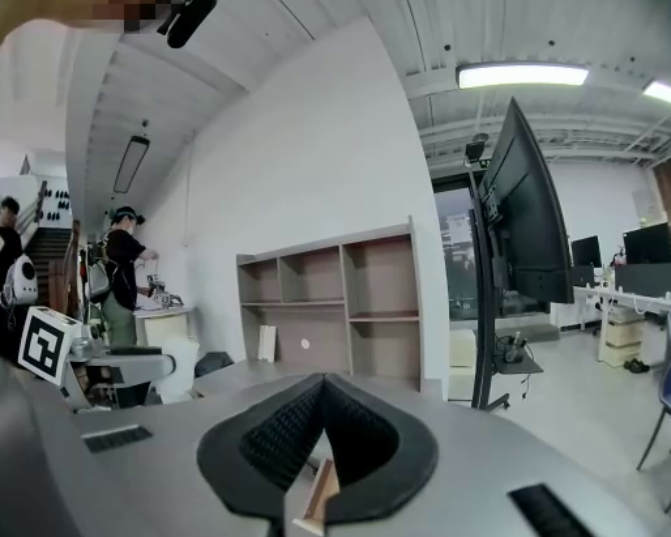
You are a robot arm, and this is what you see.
What is the distance between the camera and point x=366, y=111?
Options: 0.170 m | 0.077 m | 0.815 m | 0.372 m
0.815 m
how far is point x=189, y=278 from point x=217, y=154 in real life
Options: 1.106 m | 1.683 m
1.106 m
Is point x=189, y=278 further back in the scene than point x=243, y=384?
Options: Yes | No
Yes
Distance from point x=243, y=384 to point x=359, y=98?
Options: 2.799 m | 10.065 m | 1.476 m | 5.307 m
1.476 m
Give the range difference of point x=217, y=154 relative to point x=500, y=259.
Options: 0.136 m | 0.254 m | 0.472 m | 0.879 m
0.472 m
Is point x=174, y=136 or point x=359, y=98 the nearer one?
Options: point x=174, y=136 | point x=359, y=98
point x=359, y=98
